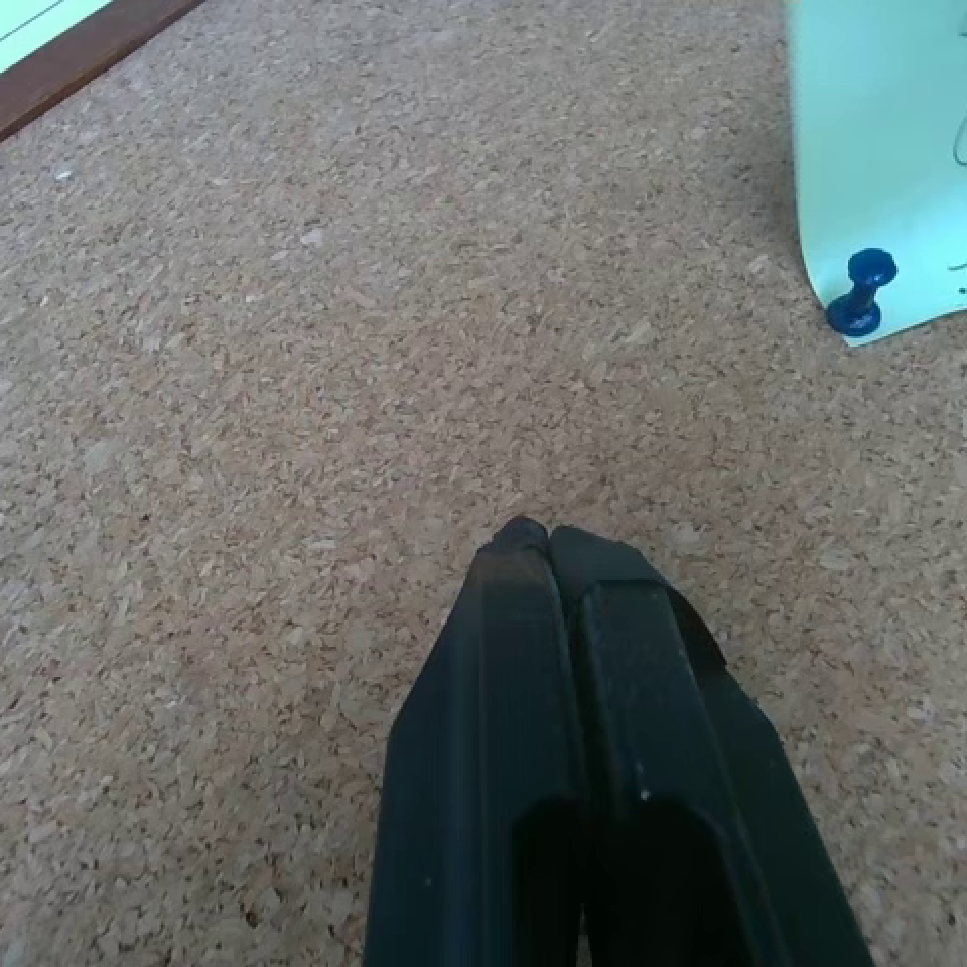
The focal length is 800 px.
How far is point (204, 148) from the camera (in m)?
0.16
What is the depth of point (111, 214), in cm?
15.3
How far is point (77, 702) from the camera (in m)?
0.10
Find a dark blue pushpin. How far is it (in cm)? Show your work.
Position in the image: (863, 303)
Opposite edges: (847, 334), (875, 248)
Apparent size = sqrt((875 - 847)^2 + (334 - 248)^2) = 90 px
Physical size: about 1.3 cm
Depth = focal length * physical size / apparent size = 800 * 1.3 / 90 = 11.6 cm
